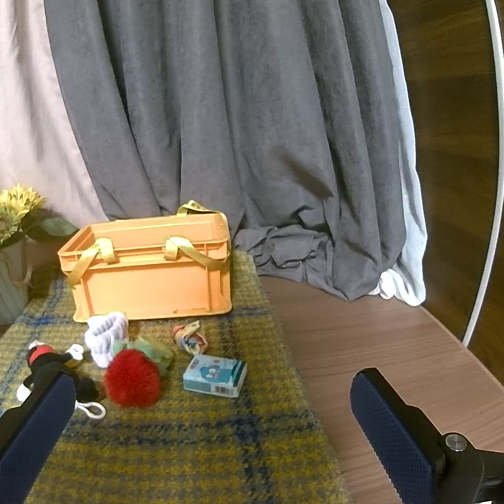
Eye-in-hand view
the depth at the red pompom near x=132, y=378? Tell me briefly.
37.8 cm from the camera.
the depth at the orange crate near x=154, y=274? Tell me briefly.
54.9 cm from the camera.
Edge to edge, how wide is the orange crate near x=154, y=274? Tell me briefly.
Best guess: 28.7 cm.
